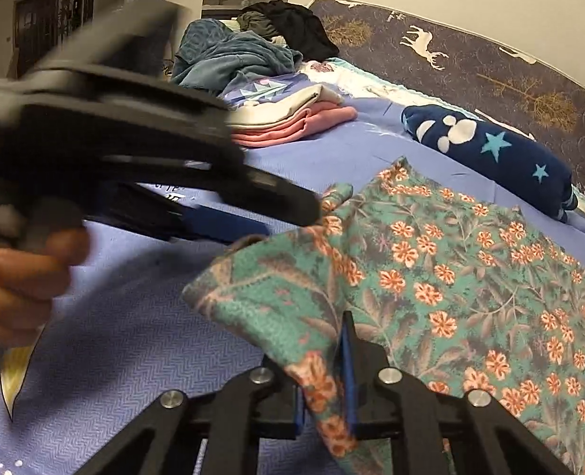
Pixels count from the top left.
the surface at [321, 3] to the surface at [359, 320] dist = 63.4 inches
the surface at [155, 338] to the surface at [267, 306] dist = 3.0 inches
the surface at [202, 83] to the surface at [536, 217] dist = 33.4 inches
